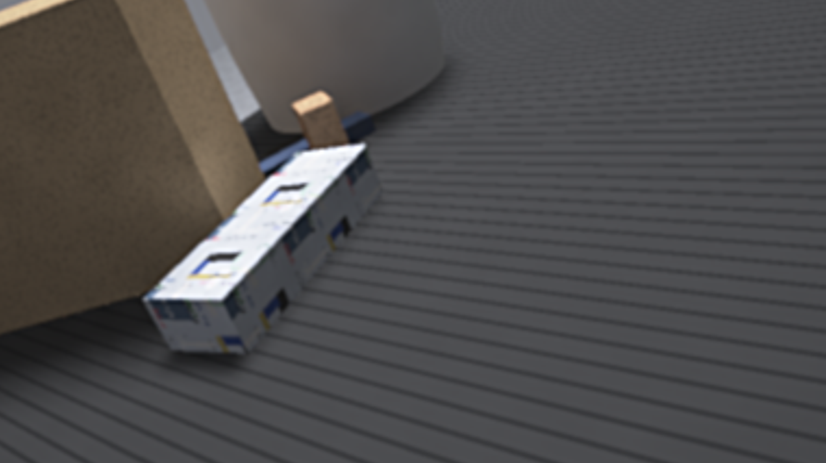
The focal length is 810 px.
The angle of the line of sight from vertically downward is 63 degrees.
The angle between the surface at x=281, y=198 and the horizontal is 0 degrees.
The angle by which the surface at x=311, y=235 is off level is 90 degrees.
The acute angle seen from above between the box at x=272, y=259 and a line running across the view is 65 degrees.
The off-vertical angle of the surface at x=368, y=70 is 6 degrees.
